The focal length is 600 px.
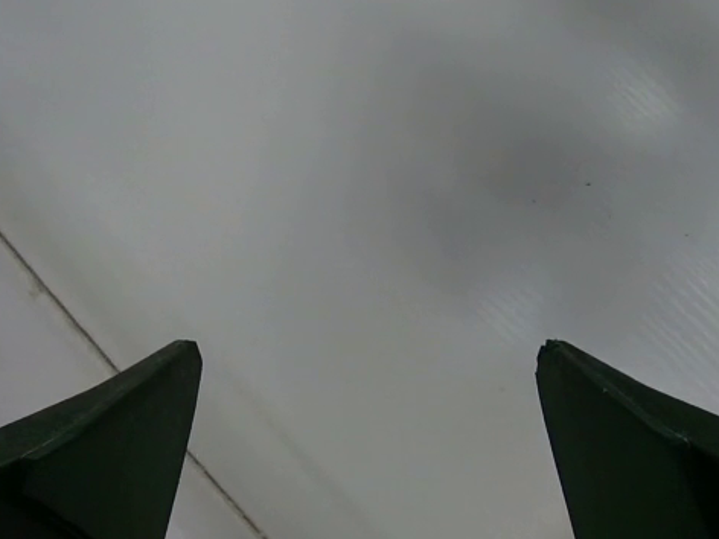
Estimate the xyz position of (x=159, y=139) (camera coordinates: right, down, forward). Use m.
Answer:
(-0.130, -0.085, 0.392)

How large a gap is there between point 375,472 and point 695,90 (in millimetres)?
276

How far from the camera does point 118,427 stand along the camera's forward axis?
0.336ft

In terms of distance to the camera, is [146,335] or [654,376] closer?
[654,376]

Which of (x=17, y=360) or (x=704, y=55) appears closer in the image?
(x=704, y=55)

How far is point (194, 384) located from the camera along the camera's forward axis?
0.144 metres

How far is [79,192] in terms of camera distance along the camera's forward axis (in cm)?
44.4

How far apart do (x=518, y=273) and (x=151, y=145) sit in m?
0.252

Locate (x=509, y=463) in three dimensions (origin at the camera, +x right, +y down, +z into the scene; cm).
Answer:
(8.3, 10.8, 33.0)

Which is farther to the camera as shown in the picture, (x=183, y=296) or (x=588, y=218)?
(x=183, y=296)

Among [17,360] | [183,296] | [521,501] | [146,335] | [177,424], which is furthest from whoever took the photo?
[17,360]

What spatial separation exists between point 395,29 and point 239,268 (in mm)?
177

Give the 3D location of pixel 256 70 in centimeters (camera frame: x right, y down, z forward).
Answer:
(-5.8, -11.3, 34.2)

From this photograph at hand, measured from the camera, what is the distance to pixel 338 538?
410mm

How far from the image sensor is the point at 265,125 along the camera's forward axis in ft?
1.144

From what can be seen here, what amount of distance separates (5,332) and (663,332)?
52.8 cm

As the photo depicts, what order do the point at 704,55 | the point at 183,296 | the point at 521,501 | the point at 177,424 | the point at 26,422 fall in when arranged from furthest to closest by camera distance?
the point at 183,296, the point at 521,501, the point at 704,55, the point at 177,424, the point at 26,422

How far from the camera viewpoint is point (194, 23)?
354 millimetres

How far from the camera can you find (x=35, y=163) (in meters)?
0.460

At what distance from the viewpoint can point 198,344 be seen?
42.5 centimetres

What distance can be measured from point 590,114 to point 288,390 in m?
0.249

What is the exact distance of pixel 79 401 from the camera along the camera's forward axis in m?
0.104

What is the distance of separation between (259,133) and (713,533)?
1.045 ft
